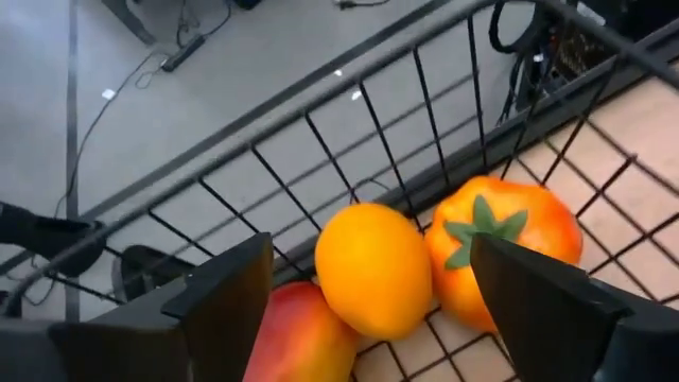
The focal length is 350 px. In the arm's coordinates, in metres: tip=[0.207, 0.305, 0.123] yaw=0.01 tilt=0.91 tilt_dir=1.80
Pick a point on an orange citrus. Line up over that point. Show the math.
Orange citrus: at (373, 270)
Going straight down, the gripper lands at: (397, 295)
Error right in the image ≈ -0.010 m
Error up in the image ≈ 0.011 m
Image right, in the arm's axes = (cos(yaw), sin(yaw)) = (cos(0.01), sin(0.01)) = (1.000, 0.010)
Image up, in the arm's axes = (-sin(yaw), cos(yaw)) = (-0.010, 1.000)
Move = error right × image right + error up × image up = -0.010 × (1.000, 0.010) + 0.011 × (-0.010, 1.000) = (-0.010, 0.011) m
Goal = tip + move = (0.207, 0.305) + (-0.010, 0.011) = (0.197, 0.316) m
Distance to move = √((-0.010)² + 0.011²) = 0.015 m
Lined up already (within 0.02 m)? 0.015 < 0.02, so yes
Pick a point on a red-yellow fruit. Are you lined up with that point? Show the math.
Red-yellow fruit: at (302, 334)
Going straight down, the gripper lands at: (397, 295)
Error right in the image ≈ -0.050 m
Error up in the image ≈ -0.012 m
Image right, in the arm's axes = (cos(yaw), sin(yaw)) = (cos(0.01), sin(0.01)) = (1.000, 0.010)
Image up, in the arm's axes = (-sin(yaw), cos(yaw)) = (-0.010, 1.000)
Move = error right × image right + error up × image up = -0.050 × (1.000, 0.010) + (-0.012) × (-0.010, 1.000) = (-0.050, -0.013) m
Goal = tip + move = (0.207, 0.305) + (-0.050, -0.013) = (0.157, 0.292) m
Distance to move = √((-0.050)² + (-0.013)²) = 0.052 m
Lined up (within 0.02 m)? 0.052 ≥ 0.02, so no
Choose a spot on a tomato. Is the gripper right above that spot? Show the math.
Tomato: at (546, 225)
Going straight down, the gripper lands at: (397, 295)
Error right in the image ≈ 0.070 m
Error up in the image ≈ 0.029 m
Image right, in the arm's axes = (cos(yaw), sin(yaw)) = (cos(0.01), sin(0.01)) = (1.000, 0.010)
Image up, in the arm's axes = (-sin(yaw), cos(yaw)) = (-0.010, 1.000)
Move = error right × image right + error up × image up = 0.070 × (1.000, 0.010) + 0.029 × (-0.010, 1.000) = (0.070, 0.030) m
Goal = tip + move = (0.207, 0.305) + (0.070, 0.030) = (0.277, 0.335) m
Distance to move = √(0.070² + 0.030²) = 0.076 m
Lined up (within 0.02 m)? 0.076 ≥ 0.02, so no
